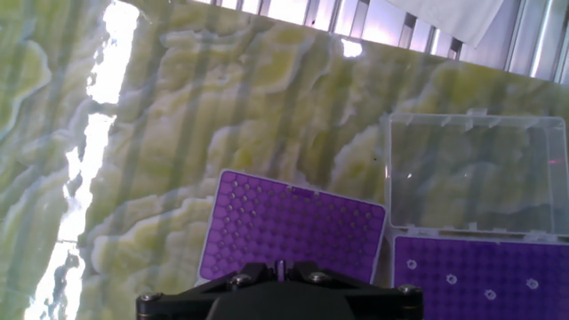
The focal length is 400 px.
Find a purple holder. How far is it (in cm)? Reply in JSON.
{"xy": [277, 221], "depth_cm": 28.9}
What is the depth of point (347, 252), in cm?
28.5
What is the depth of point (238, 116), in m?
0.335
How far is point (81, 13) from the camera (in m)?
0.346
